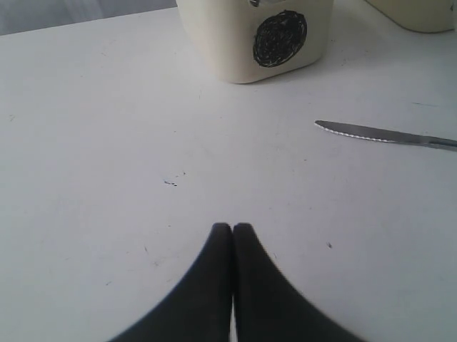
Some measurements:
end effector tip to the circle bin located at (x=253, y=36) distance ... 0.295 m
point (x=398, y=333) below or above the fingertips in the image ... below
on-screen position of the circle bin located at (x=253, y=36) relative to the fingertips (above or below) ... above
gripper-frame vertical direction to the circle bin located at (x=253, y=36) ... up
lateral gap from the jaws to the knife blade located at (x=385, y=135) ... right 0.146 m
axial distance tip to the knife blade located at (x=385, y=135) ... 0.215 m
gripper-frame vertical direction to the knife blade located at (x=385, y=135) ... down
